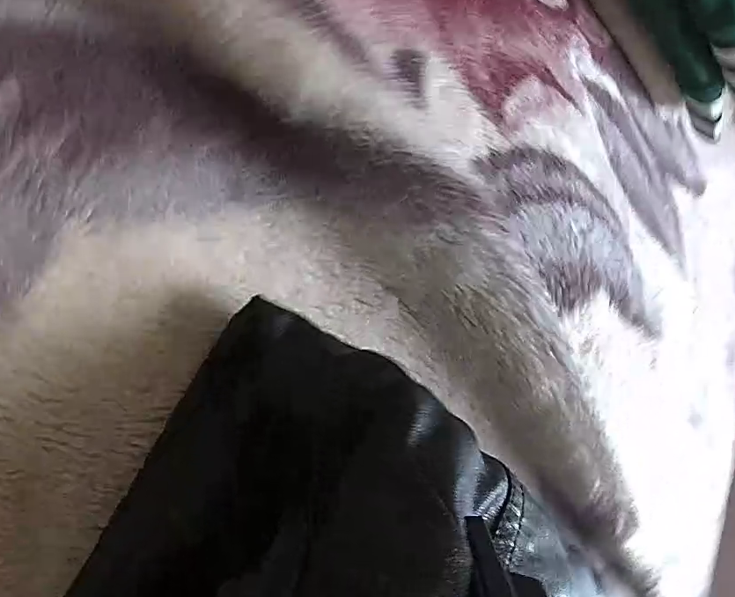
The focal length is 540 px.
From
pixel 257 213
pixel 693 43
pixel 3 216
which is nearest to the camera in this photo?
pixel 3 216

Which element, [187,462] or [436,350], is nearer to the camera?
[187,462]

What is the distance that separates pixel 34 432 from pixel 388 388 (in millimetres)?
81

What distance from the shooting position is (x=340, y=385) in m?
0.12

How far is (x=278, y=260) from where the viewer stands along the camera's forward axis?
14.3cm

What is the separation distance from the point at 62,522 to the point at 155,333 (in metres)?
0.05

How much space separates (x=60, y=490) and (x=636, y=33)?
1.433ft

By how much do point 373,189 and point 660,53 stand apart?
339mm

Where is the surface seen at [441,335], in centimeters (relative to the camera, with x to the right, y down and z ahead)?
(2.2, 1.1, 16.4)

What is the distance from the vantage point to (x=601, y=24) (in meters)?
0.34

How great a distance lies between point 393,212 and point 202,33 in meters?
0.08

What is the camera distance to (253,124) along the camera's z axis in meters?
0.14

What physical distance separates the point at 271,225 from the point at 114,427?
65 mm

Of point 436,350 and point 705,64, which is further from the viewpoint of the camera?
point 705,64

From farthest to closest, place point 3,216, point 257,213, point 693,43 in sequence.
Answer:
point 693,43, point 257,213, point 3,216

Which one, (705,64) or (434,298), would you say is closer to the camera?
(434,298)

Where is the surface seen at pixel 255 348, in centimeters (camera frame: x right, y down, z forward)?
(-2.5, 1.1, 12.2)

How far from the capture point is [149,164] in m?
0.12

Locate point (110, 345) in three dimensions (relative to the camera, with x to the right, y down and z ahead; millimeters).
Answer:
(-59, 9, 114)

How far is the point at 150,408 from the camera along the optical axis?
0.385ft

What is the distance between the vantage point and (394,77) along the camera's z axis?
16.9 centimetres

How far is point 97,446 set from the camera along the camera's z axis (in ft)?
0.35

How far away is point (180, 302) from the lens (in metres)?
0.13
